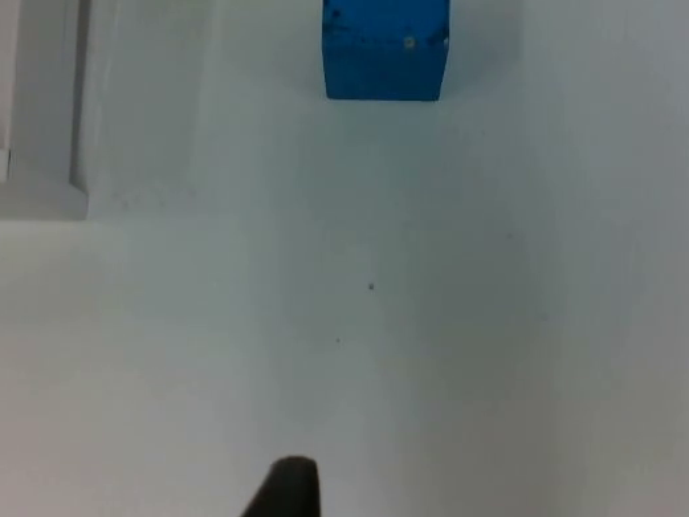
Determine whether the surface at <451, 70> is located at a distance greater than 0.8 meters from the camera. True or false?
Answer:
false
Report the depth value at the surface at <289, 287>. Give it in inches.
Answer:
The depth is 13.8 inches.
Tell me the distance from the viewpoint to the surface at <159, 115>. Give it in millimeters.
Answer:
It's about 372 millimeters away.
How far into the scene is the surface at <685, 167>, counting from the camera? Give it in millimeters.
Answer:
360 millimeters from the camera.
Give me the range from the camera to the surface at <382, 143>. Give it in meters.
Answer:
0.366 meters.
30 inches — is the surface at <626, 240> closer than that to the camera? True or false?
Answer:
true
